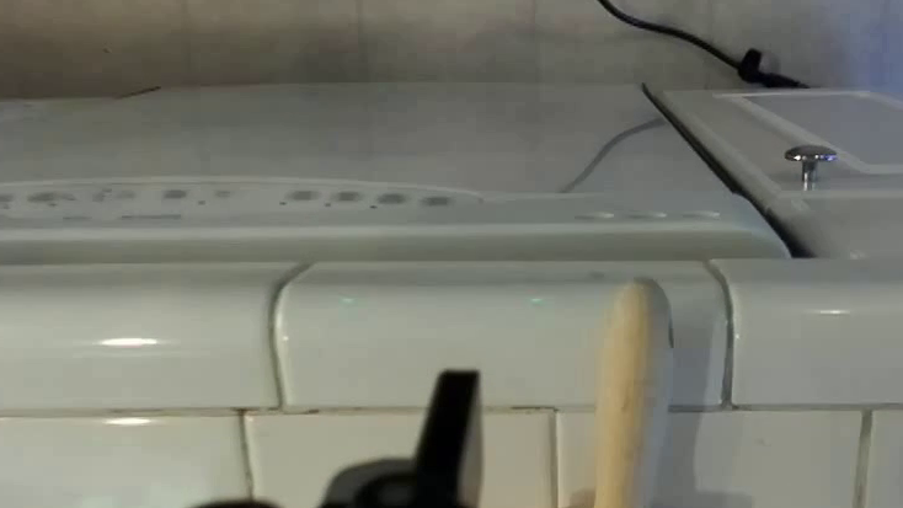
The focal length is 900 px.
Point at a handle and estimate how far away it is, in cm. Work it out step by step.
Location: (634, 356)
Edges: (596, 414), (665, 418)
Apparent size = sqrt((665 - 596)**2 + (418 - 414)**2) = 69 px
Actual size ~ 2.2 cm
Distance = focal length * actual size / apparent size = 900 * 2.2 / 69 = 28.7 cm
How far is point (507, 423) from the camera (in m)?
0.324
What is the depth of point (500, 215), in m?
0.400
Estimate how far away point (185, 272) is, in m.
0.330
